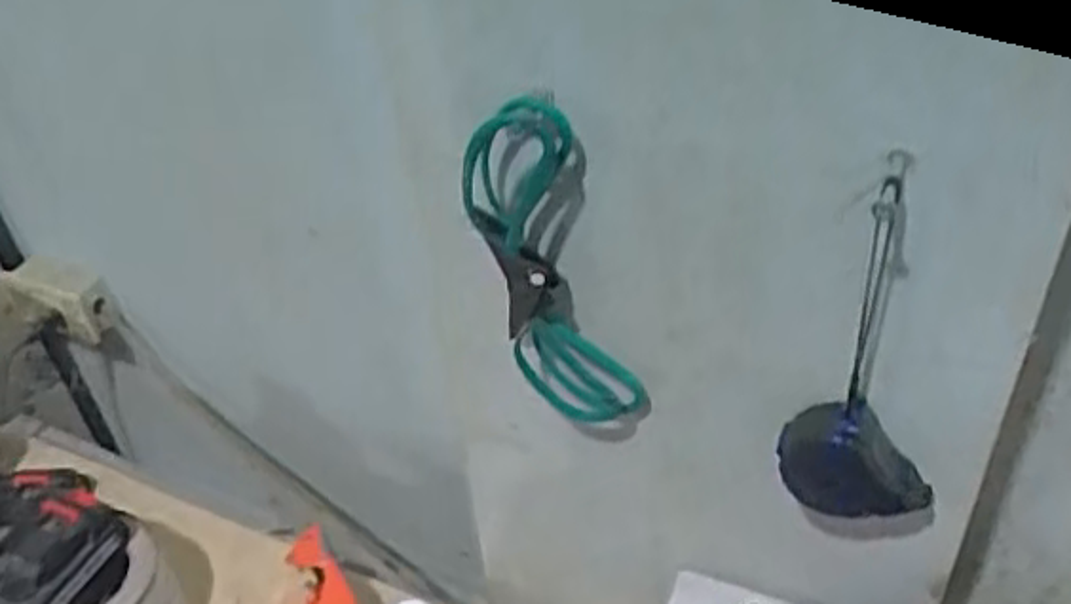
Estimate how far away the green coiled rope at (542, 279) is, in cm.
65.4
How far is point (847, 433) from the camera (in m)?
0.555
